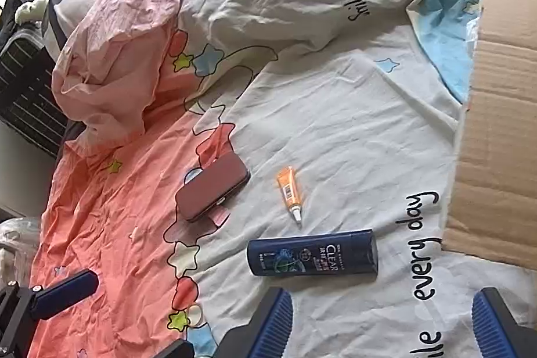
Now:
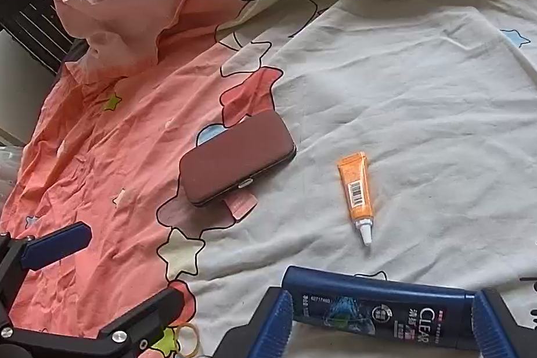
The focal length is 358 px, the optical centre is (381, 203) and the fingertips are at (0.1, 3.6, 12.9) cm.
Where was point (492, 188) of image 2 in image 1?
[373, 170]
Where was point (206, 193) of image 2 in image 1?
[195, 212]
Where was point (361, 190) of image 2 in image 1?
[291, 189]
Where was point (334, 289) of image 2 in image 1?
[277, 246]
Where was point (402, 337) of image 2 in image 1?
[322, 270]
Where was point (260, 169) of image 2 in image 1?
[229, 190]
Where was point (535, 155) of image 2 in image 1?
[402, 142]
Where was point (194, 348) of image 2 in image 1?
[199, 318]
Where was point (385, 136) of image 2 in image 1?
[303, 153]
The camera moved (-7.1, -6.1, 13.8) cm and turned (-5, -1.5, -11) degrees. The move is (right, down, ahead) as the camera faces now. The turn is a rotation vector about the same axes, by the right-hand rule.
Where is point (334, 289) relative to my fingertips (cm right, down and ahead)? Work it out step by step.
In image 1: (277, 246)
Lens distortion: small
Corrected for the turn = (277, 246) rotated by (5, 1.5, 11) degrees = (284, 195)
Shift in y = 195 - 289 = -94 px
Pixels from centre = 195 - 203 = -8 px
Depth = (focal length * move down - pixels from centre * move ahead) / shift = (358 * (-6.1) - (-8) * 13.8) / (-94) = (-2183.8 - (-110.4)) / (-94) = -2073.4 / (-94) = 22.1 cm
Right of the camera: about -3.0 cm
Down from the camera: about 5.4 cm
From the fingertips = (right, down, depth) - fingertips = (-3.0, 5.4, 22.1) - (0.1, 3.6, 12.9) = (-3.1, 1.8, 9.2) cm
If I closed now, would that point be between the fingertips? no
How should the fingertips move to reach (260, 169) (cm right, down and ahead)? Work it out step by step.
In image 1: (229, 190)
Lens distortion: too large to triangulate
Depth: about 28.8 cm
Right of the camera: about -10.2 cm
Down from the camera: about -2.8 cm
From the fingertips = (right, down, depth) - fingertips = (-10.2, -2.8, 28.8) - (0.1, 3.6, 12.9) = (-10.3, -6.4, 15.9) cm
If I closed now, would that point be between the fingertips? no
